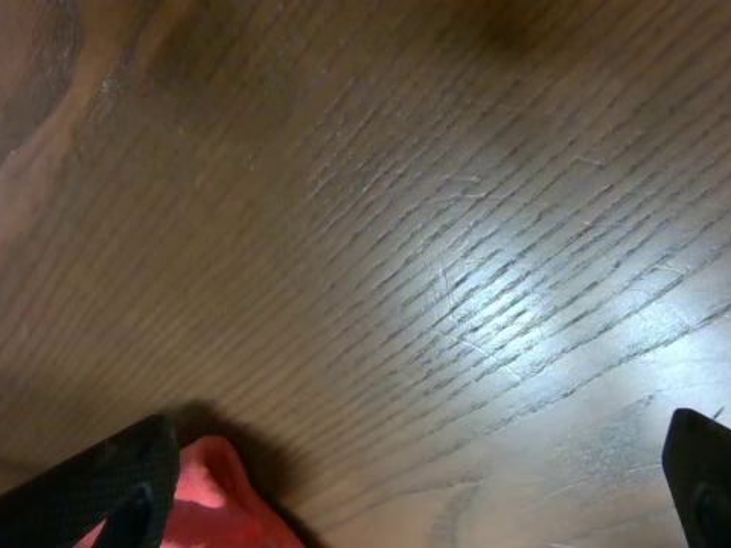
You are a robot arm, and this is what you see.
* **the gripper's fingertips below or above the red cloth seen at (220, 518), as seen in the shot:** Above.
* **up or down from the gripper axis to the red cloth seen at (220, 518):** Down.
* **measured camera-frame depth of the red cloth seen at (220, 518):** 20.5cm.
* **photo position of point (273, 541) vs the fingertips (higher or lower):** Lower.
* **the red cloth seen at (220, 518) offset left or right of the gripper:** Left by 8.3cm.
